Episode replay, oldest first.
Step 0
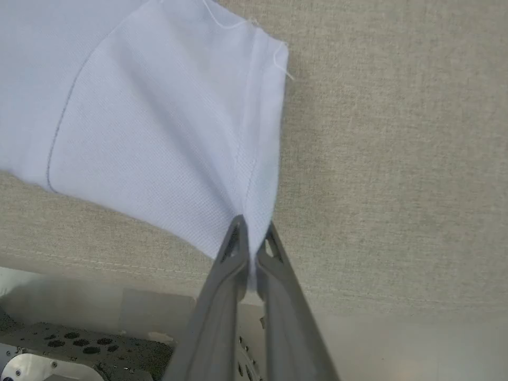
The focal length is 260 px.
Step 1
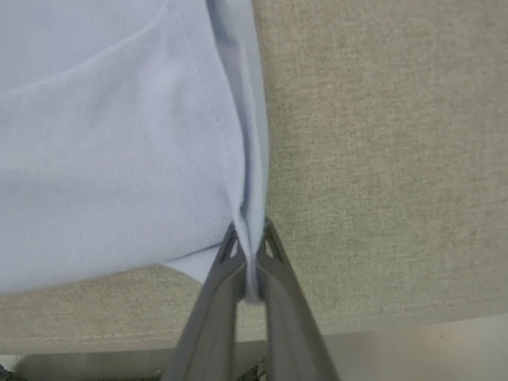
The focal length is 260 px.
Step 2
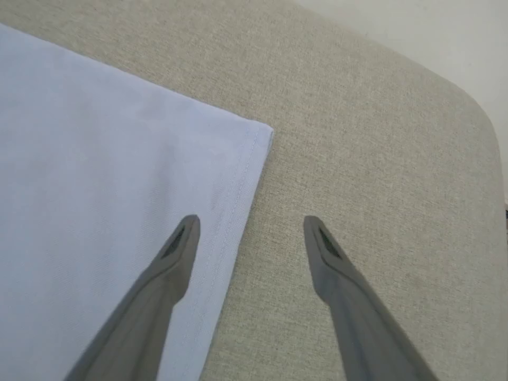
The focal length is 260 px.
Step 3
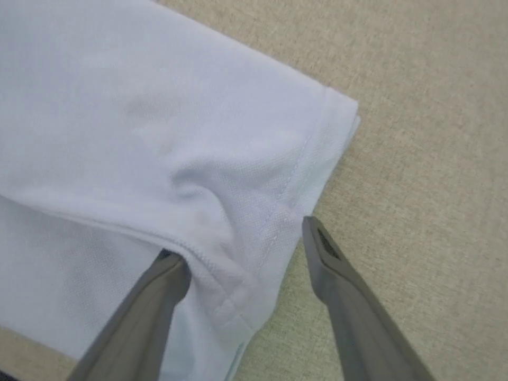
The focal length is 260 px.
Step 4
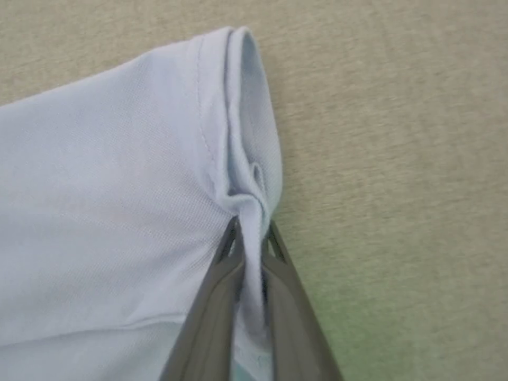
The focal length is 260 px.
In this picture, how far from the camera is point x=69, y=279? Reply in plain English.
The depth is 10.8 centimetres.
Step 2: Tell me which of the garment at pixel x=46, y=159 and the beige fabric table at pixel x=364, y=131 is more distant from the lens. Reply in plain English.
I'd go with the beige fabric table.
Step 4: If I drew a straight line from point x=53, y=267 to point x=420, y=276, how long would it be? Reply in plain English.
About 15.4 centimetres apart.
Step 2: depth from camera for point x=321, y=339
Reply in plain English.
Close to 16.5 centimetres.
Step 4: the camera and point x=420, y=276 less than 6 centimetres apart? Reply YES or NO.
NO
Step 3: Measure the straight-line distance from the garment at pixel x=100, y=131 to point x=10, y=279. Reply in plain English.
Just about 8.0 centimetres.
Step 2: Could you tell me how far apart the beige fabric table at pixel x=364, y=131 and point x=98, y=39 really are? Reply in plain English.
21.8 centimetres
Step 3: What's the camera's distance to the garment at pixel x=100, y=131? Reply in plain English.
I'd say 12.4 centimetres.
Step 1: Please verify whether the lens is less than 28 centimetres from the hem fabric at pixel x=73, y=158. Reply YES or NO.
YES
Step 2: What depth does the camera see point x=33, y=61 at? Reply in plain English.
Roughly 17.0 centimetres.
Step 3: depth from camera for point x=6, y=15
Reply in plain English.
I'd say 12.6 centimetres.
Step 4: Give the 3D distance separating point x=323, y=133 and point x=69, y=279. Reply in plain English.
Around 12.7 centimetres, point to point.
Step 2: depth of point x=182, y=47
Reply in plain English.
I'd estimate 20.8 centimetres.
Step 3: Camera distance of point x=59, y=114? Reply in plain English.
Approximately 12.4 centimetres.
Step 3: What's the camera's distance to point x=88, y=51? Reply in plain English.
Looks like 12.9 centimetres.
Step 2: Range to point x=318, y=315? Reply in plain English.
The depth is 16.9 centimetres.
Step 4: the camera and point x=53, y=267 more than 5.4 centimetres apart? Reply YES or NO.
YES
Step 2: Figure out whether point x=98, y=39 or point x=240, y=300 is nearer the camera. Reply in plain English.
Point x=240, y=300, I think.
